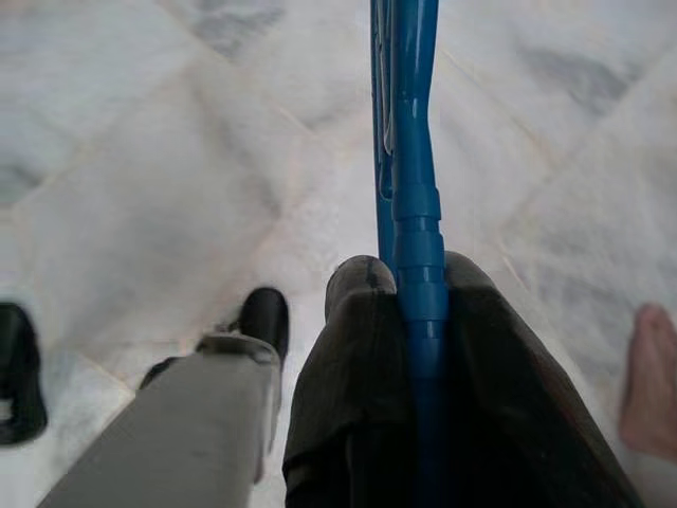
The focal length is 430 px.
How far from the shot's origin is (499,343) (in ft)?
0.198

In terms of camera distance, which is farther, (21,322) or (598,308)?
(598,308)

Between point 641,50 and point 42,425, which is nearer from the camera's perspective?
point 42,425

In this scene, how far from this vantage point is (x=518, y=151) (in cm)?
68.7

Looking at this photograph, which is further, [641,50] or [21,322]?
[641,50]

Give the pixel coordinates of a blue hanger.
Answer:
(408,127)

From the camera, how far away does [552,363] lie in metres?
0.061

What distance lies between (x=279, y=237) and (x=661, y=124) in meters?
0.682

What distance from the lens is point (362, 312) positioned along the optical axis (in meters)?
0.069

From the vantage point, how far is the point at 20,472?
588mm

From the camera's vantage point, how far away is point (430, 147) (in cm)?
8.1

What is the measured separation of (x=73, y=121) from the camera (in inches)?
23.61

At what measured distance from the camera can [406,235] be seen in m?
0.074

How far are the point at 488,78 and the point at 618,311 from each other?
0.437 meters

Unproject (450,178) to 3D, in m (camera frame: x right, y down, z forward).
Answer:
(0.177, -0.112, 0.676)

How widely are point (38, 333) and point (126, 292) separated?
5.02 inches

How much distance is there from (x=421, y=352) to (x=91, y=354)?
0.653m

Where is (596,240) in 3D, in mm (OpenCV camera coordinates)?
(426, -15, 705)
